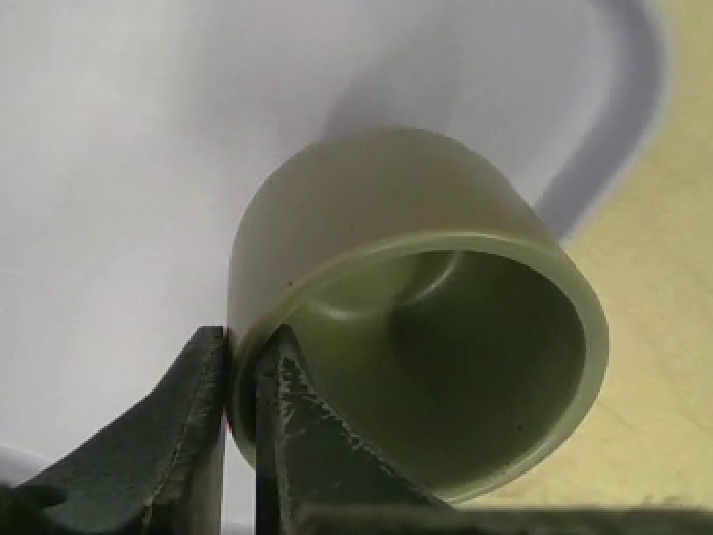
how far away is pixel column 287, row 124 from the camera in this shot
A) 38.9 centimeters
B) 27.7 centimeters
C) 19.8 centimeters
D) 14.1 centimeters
C)
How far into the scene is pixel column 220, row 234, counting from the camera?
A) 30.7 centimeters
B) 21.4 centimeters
B)
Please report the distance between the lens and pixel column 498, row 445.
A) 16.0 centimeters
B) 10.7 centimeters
A)
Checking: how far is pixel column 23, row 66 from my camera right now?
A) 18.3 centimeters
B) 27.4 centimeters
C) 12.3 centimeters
A)
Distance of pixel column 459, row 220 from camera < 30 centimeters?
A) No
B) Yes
B)
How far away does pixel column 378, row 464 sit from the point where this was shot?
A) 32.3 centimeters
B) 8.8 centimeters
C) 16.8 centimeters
B)
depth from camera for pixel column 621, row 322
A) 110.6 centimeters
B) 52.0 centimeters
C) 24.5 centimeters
C)
